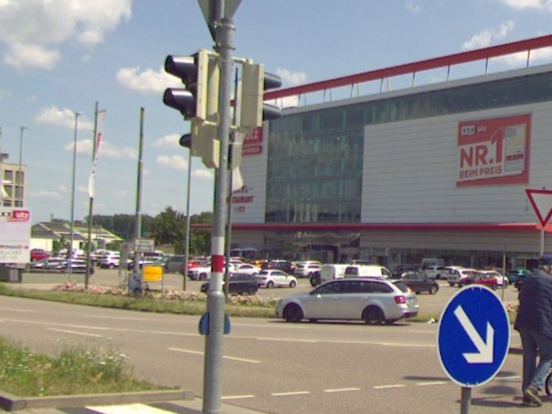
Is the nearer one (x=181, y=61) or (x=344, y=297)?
(x=181, y=61)

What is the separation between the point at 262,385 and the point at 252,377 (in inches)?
32.0

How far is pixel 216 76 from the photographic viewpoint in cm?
760

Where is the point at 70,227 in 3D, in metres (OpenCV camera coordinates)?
(-16.88, 1.72, 72.05)

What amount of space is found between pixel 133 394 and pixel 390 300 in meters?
16.6

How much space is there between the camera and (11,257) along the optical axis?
6779cm

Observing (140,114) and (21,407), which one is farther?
(140,114)

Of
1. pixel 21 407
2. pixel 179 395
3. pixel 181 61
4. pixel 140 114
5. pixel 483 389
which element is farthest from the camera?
pixel 140 114

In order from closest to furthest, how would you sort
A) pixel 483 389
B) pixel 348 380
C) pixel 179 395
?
pixel 179 395 < pixel 483 389 < pixel 348 380

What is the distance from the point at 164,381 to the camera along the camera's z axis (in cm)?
980

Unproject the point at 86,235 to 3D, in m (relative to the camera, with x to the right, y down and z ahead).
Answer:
(-11.32, 1.71, 52.28)

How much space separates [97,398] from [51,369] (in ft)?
6.09

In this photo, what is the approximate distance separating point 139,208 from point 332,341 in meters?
29.9

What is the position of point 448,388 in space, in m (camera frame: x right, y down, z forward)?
(2.17, 2.18, 10.22)

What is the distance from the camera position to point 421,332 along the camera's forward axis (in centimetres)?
2051

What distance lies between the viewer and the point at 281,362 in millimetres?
13087

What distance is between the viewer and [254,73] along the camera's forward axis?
24.7 feet

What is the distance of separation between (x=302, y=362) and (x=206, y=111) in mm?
6452

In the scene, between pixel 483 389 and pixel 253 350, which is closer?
pixel 483 389

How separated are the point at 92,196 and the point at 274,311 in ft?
83.8

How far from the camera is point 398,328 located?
2247cm

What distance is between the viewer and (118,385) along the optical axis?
31.0ft

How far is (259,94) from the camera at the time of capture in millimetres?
7497
